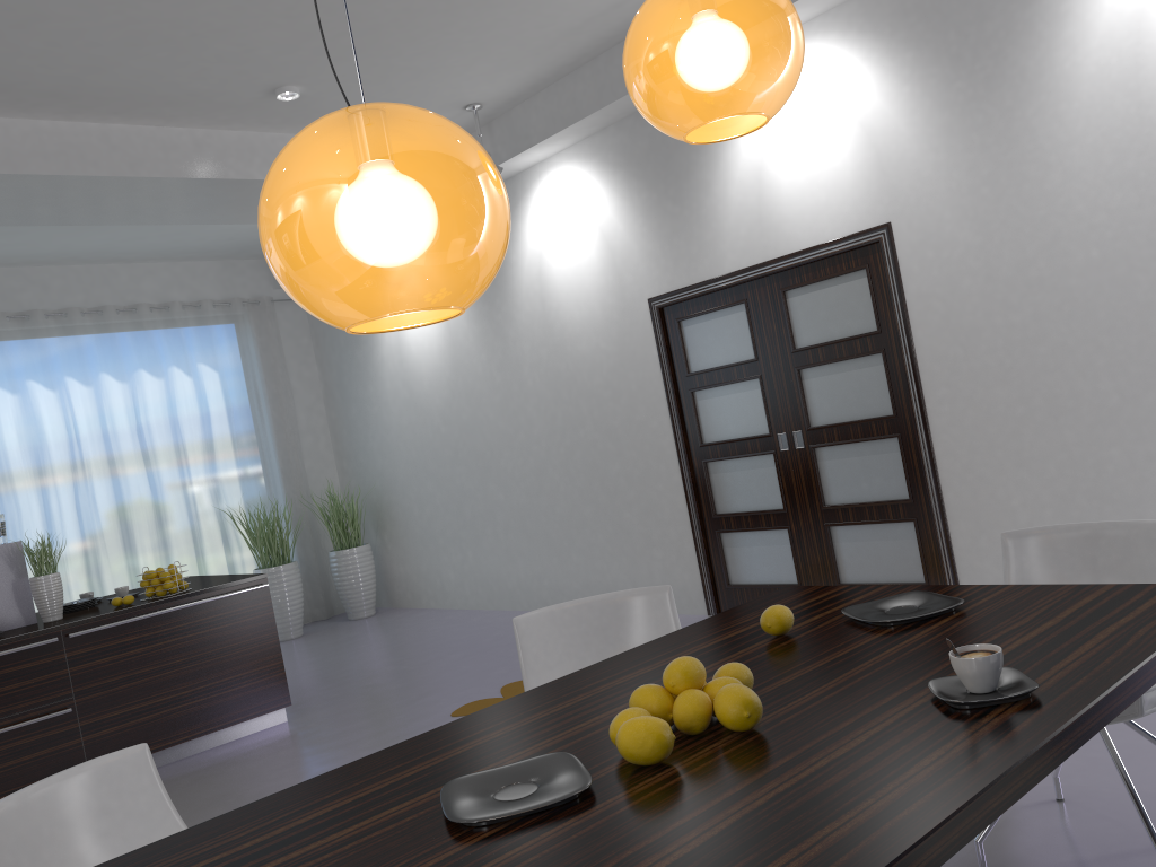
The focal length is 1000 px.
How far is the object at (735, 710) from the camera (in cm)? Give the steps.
Edge pixels: (713, 707), (762, 707)
Real span ≈ 8.2 cm
Span in the image = 762 − 713 = 49 px
Depth = focal length × real span ÷ span in the image = 1000 × 8.2 ÷ 49 = 167.3 cm
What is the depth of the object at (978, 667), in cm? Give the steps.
Edge pixels: (949, 661), (1003, 661)
Real span ≈ 8.7 cm
Span in the image = 1003 − 949 = 54 px
Depth = focal length × real span ÷ span in the image = 1000 × 8.7 ÷ 54 = 161.1 cm
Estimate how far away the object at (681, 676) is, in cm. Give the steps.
Edge pixels: (662, 676), (706, 676)
Real span ≈ 7.7 cm
Span in the image = 706 − 662 = 44 px
Depth = focal length × real span ÷ span in the image = 1000 × 7.7 ÷ 44 = 175.0 cm
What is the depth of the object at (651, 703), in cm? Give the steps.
Edge pixels: (629, 698), (672, 717)
Real span ≈ 8.3 cm
Span in the image = √((672 − 629)² + (717 − 698)²) = 47 px
Depth = focal length × real span ÷ span in the image = 1000 × 8.3 ÷ 47 = 176.6 cm
